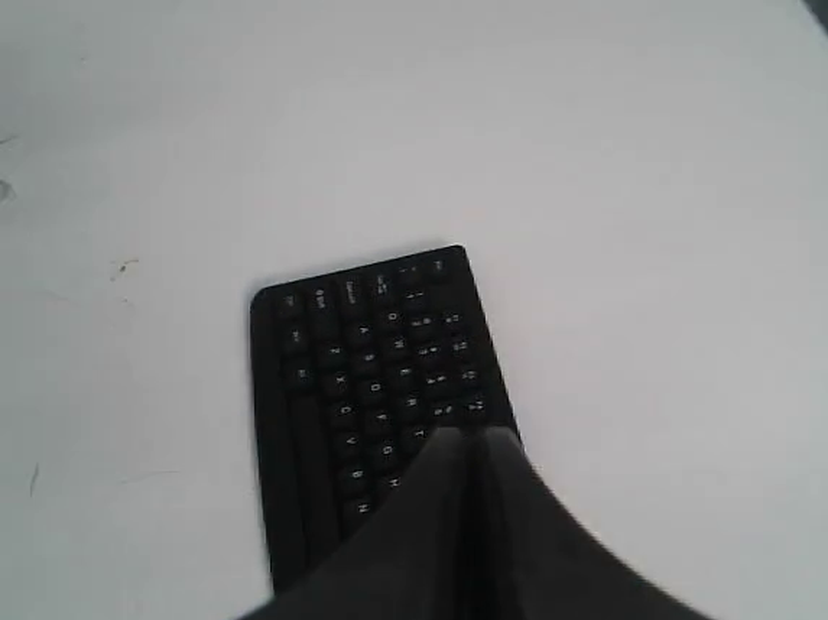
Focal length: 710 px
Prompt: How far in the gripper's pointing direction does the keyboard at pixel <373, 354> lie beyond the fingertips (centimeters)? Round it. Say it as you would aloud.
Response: twenty-nine centimetres

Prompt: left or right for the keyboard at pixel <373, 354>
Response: left

